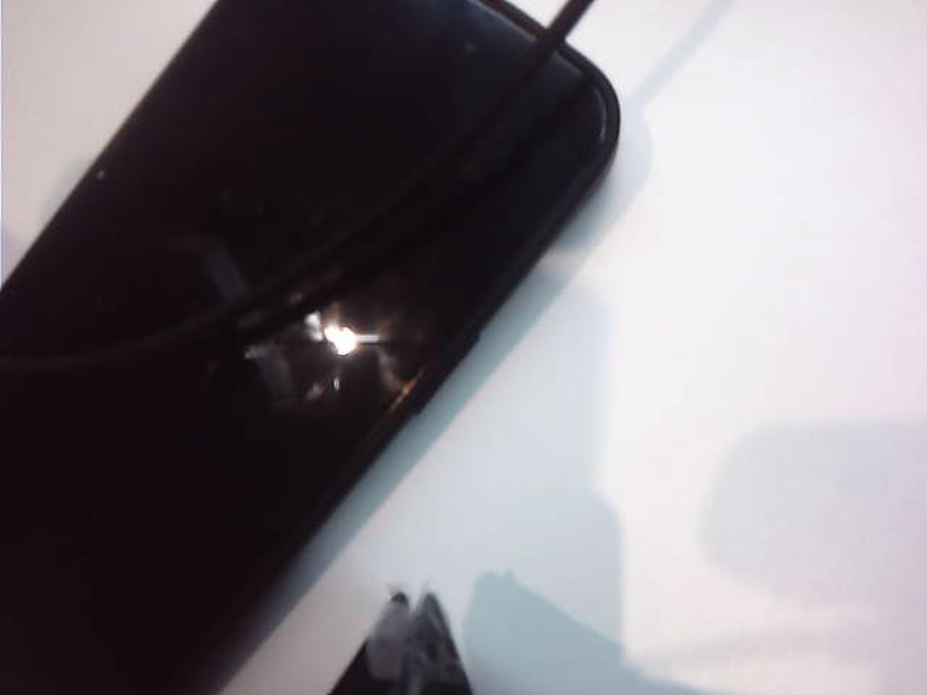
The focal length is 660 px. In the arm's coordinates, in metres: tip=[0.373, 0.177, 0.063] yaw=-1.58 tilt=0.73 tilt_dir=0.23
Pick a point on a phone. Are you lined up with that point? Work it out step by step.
Phone: pixel (171, 469)
Spot straight below the gripper: (456, 567)
Error right in the picture ≈ -0.052 m
Error up in the picture ≈ 0.017 m
Picture right, in the arm's axes = (cos(yaw), sin(yaw)) = (cos(-1.58), sin(-1.58)) = (-0.009, -1.000)
Picture up, in the arm's axes = (-sin(yaw), cos(yaw)) = (1.000, -0.009)
Move = error right * picture right + error up * picture up = -0.052 * (-0.009, -1.000) + 0.017 * (1.000, -0.009) = (0.017, 0.052) m
Goal = tip + move = (0.373, 0.177) + (0.017, 0.052) = (0.390, 0.229) m
Length of the move = sqrt(0.017^2 + 0.052^2) = 0.055 m
Lined up (within 0.02 m)? 0.055 >= 0.02, so no
